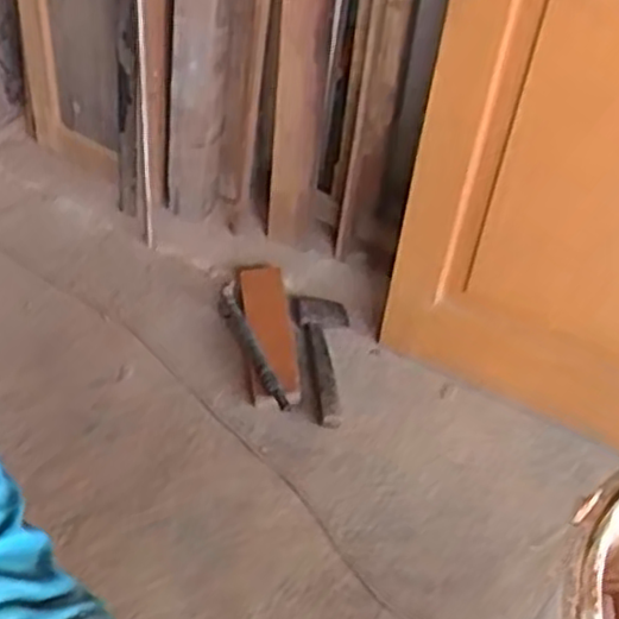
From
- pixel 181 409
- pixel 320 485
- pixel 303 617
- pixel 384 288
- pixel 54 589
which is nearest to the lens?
pixel 54 589

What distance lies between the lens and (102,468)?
4.638 feet

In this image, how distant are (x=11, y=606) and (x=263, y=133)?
1.515 metres

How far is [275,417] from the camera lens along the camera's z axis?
154.0 cm

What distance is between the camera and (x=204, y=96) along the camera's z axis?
174.3 cm

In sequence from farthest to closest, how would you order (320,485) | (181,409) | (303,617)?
(181,409) → (320,485) → (303,617)

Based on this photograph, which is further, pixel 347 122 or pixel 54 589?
pixel 347 122

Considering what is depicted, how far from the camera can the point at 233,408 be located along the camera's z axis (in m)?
1.558

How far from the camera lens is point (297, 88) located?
1645mm

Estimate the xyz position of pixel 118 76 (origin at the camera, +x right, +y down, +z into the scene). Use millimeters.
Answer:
(-408, -485, 1787)

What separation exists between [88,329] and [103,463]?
38.9cm

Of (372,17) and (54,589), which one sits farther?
(372,17)

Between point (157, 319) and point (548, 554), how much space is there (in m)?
0.914

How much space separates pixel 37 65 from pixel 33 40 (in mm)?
54

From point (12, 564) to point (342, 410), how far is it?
127.2 centimetres

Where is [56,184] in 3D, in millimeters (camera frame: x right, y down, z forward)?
(-624, -299, 2029)

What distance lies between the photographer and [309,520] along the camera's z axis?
1.399 meters

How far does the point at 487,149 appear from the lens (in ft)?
4.449

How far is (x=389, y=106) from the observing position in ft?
5.189

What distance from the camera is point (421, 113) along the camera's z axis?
4.868 feet

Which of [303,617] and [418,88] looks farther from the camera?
[418,88]

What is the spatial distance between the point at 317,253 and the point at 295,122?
0.933 ft

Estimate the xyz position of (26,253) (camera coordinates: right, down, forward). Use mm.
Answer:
(-677, -129, 1949)
